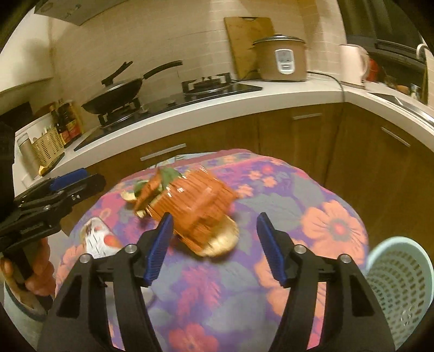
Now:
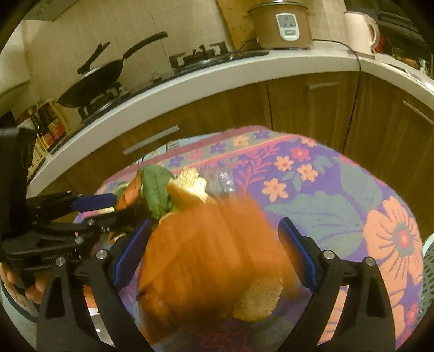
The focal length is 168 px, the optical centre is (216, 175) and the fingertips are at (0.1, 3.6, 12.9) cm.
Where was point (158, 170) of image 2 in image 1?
[172, 171]
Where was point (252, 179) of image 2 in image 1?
[231, 184]
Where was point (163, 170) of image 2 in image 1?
[176, 172]
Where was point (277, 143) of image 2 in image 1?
[253, 162]
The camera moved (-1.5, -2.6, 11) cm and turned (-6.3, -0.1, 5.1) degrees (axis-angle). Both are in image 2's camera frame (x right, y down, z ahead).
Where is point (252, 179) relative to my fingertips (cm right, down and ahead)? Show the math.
In image 1: (231, 184)
Lens distortion: small
Without the rotation = (231, 184) rotated by (6.3, 0.1, -5.1) degrees = (231, 164)
Parallax in x = 231 - 252 = -21 px
Pixels from centre = 231 - 216 = 15 px
Depth = (focal length × move right - pixels from centre × move ahead) / parallax = (168 × (-1.5) - 15 × 11) / (-21) = (-252 - 165) / (-21) = -417 / (-21) = 19.9 cm
Right of the camera = (x - centre x) × depth / focal length = (252 - 216) × 19.9 / 168 = 4.3 cm
Down from the camera = (y - centre y) × depth / focal length = (179 - 175) × 19.9 / 168 = 0.5 cm
From the fingertips = (right, down, depth) - fingertips = (4.3, 0.5, 19.9) - (0.1, 3.6, 12.9) = (4.2, -3.1, 7.0) cm
Between the fingers? no
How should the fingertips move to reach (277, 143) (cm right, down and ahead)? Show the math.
In image 1: (253, 162)
Lens distortion: too large to triangulate
Estimated depth ≈ 23.6 cm
Right of the camera ≈ 9.1 cm
Down from the camera ≈ -4.8 cm
From the fingertips = (right, down, depth) - fingertips = (9.1, -4.8, 23.6) - (0.1, 3.6, 12.9) = (9.0, -8.4, 10.7) cm
Between the fingers? no
